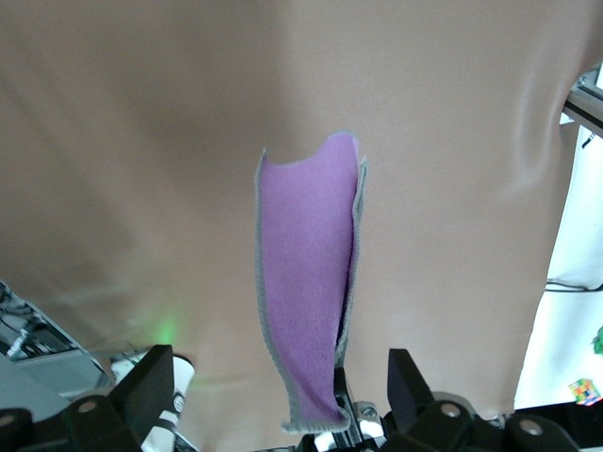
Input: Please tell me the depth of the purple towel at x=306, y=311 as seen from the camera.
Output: 20.6 cm
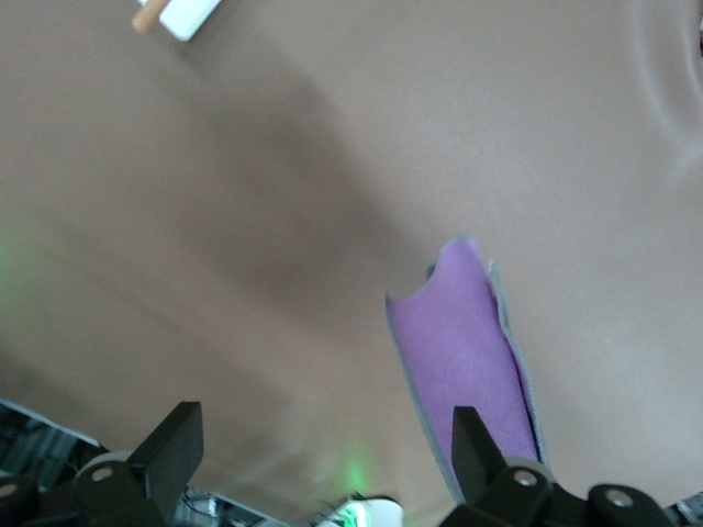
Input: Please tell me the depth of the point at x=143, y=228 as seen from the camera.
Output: 58.3 cm
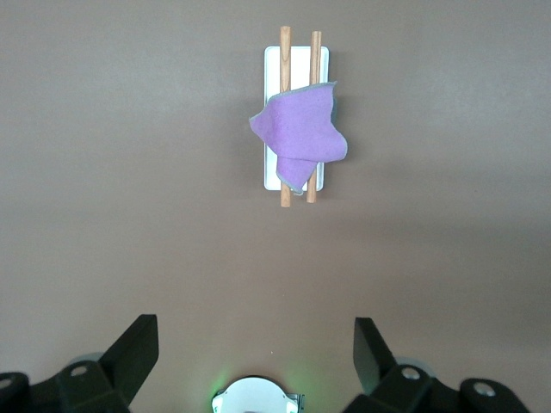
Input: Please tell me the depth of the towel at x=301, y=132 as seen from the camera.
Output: 45.9 cm
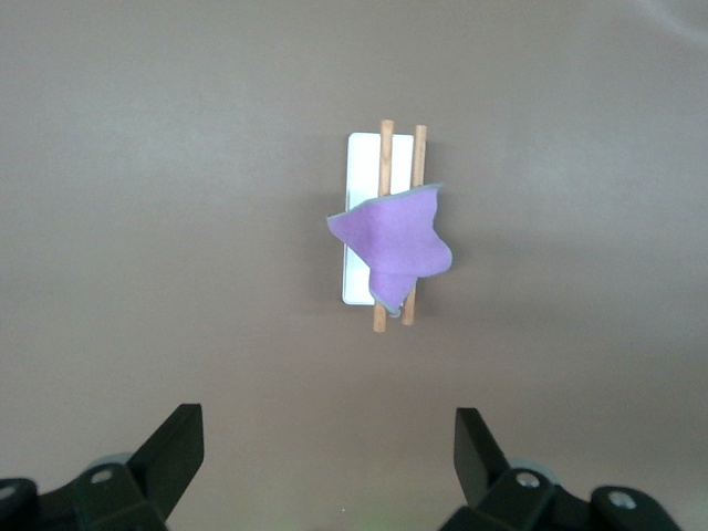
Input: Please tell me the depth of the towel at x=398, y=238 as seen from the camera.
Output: 48.8 cm
